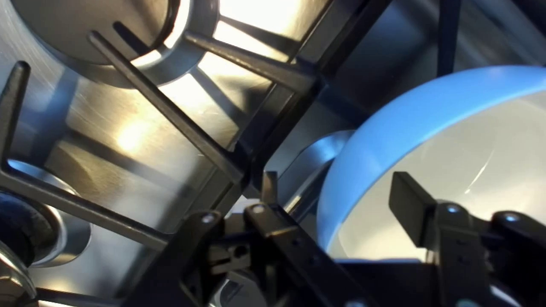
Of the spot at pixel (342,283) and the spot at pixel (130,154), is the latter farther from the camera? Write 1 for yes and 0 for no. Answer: 1
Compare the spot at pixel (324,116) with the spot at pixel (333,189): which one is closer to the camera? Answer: spot at pixel (333,189)
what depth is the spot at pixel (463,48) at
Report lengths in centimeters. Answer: 22.5
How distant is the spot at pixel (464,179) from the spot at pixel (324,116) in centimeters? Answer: 10.7
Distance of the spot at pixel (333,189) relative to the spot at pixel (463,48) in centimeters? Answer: 16.3
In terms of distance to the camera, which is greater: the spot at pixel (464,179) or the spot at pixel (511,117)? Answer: spot at pixel (464,179)
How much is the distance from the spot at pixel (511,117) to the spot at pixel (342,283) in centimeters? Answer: 16.0
